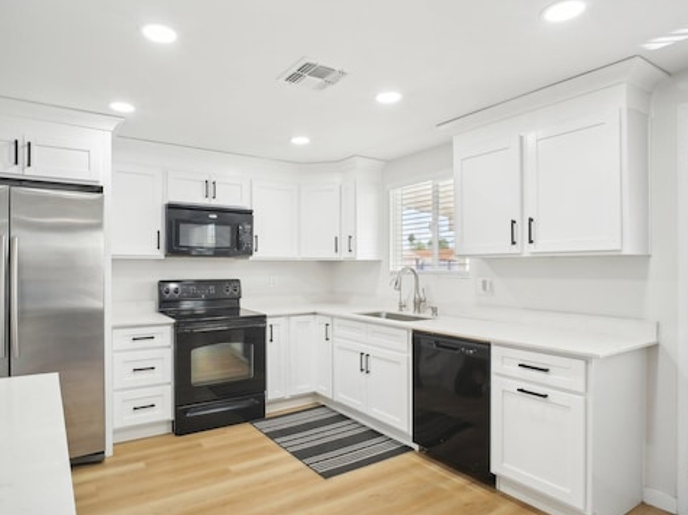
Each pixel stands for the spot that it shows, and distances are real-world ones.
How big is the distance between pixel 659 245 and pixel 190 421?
3350mm

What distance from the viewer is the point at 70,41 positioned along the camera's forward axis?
196 cm

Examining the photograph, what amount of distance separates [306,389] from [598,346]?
8.23ft

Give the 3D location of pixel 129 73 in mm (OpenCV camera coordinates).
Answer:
(-1164, -998, 2312)

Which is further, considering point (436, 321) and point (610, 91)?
point (436, 321)

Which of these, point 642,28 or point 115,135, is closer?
point 642,28

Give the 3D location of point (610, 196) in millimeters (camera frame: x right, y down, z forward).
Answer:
(1397, -324, 2459)

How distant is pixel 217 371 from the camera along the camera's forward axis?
11.8 feet

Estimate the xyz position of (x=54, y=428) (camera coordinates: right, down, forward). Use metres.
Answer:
(-0.84, 0.50, 1.21)

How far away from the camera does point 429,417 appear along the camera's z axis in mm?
3049

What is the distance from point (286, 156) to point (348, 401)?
2307mm

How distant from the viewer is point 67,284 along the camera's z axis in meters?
2.77

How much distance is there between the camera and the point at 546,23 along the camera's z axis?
198cm

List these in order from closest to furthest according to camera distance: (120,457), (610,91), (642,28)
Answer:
(642,28) < (610,91) < (120,457)

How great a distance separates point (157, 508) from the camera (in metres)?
2.36

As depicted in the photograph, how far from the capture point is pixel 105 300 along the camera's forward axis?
2911mm

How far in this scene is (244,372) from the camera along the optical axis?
3.72 meters

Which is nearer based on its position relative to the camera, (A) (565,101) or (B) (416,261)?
(A) (565,101)

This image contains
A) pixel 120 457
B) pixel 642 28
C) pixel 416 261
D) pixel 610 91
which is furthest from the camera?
pixel 416 261

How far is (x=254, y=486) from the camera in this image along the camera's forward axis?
104 inches

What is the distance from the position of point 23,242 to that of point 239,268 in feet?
6.64

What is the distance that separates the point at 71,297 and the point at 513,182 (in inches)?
116

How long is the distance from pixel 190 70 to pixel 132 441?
106 inches
